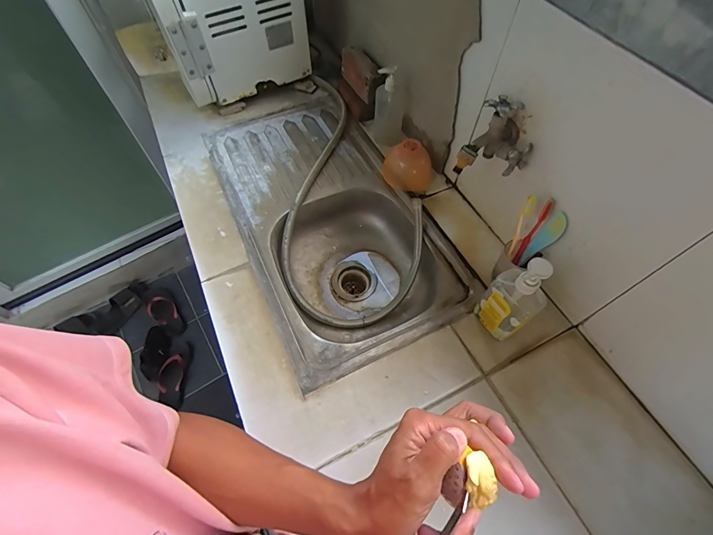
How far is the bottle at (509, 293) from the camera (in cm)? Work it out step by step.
Edges: (483, 326), (552, 264)
Actual size: about 15.2 cm
Apparent size = sqrt((552 - 483)^2 + (326 - 264)^2) = 93 px
Focal length: about 350 px
Depth = focal length * actual size / apparent size = 350 * 15.2 / 93 = 57.2 cm
